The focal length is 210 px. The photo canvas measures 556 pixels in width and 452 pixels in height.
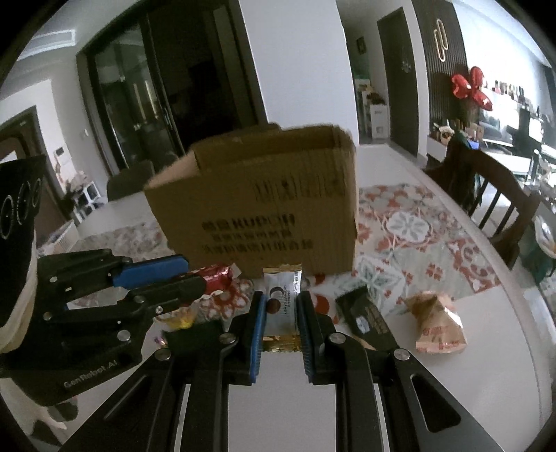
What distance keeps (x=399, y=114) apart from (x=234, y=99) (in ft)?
8.123

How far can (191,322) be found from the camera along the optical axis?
8.67 inches

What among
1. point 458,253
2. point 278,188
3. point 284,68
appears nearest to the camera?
point 278,188

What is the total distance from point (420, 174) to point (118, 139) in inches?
87.19

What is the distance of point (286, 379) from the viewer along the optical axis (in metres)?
0.170

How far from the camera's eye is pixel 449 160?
468mm

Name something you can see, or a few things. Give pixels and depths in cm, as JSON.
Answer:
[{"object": "patterned mat", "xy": [410, 226], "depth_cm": 29.5}, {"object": "black snack bar", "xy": [368, 313], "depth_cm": 19.6}, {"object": "tan crinkled packet", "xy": [438, 320], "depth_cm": 14.0}]

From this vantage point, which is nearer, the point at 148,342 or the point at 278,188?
the point at 278,188

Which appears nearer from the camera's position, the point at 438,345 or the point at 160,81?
the point at 438,345

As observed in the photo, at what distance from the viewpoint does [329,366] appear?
6.6cm

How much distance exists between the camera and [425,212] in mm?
313

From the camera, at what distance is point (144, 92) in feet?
3.785

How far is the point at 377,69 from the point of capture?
2435 mm

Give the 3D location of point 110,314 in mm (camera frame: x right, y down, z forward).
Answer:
(-82, 36, 74)

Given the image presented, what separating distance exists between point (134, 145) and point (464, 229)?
2177 millimetres

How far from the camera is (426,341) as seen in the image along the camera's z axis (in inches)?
5.41

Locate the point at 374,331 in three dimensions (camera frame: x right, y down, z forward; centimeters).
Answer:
(9.0, 8.9, 18.0)

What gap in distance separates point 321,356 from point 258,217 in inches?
6.19
